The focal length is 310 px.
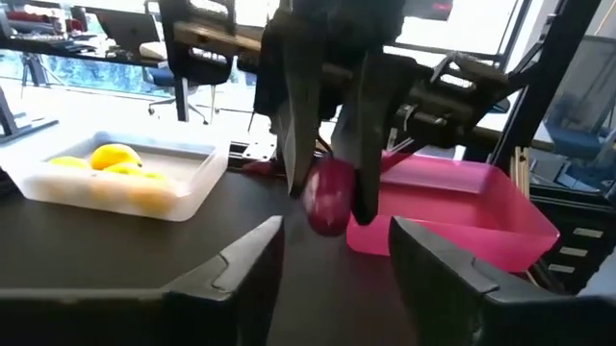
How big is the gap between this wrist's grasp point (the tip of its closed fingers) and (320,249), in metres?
0.296

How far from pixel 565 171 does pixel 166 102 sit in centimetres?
342.6

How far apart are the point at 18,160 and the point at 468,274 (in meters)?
0.524

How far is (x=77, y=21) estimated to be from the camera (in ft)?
7.085

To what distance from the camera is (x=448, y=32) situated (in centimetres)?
289.4

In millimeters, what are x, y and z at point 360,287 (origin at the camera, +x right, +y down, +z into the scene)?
(56, 125, 349)

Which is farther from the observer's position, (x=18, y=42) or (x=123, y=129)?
(x=18, y=42)

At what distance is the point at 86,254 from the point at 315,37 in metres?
0.355

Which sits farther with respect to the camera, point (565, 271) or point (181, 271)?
point (565, 271)

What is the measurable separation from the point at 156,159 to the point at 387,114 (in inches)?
19.50

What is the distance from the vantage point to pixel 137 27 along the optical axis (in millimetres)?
1851

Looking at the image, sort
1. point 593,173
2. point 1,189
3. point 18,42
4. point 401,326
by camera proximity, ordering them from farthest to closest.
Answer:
point 593,173
point 18,42
point 1,189
point 401,326

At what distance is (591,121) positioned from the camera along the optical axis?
6.964 ft

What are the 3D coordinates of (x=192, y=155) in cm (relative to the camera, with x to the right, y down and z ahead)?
(-21.3, -3.8, 56.1)

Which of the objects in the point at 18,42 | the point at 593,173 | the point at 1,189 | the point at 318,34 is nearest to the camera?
the point at 318,34

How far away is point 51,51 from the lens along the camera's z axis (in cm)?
169.0

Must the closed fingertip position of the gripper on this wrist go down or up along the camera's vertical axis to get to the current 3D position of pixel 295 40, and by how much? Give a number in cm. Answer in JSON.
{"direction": "up", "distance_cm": 8.7}

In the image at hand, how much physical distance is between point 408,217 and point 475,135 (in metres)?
0.364

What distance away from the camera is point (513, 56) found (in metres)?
2.810

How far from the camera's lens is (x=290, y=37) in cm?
15.5

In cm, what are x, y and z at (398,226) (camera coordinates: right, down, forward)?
(2.8, 1.6, 9.8)

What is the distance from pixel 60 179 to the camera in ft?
1.273

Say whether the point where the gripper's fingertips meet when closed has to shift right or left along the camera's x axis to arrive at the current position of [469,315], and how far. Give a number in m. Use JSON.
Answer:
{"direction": "right", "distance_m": 0.022}

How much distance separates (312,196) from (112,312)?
0.094 metres

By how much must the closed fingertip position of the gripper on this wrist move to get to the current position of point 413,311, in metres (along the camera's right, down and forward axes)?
(0.019, 0.020, -0.021)

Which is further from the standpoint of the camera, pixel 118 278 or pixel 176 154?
pixel 176 154

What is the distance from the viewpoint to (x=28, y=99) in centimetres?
293.0
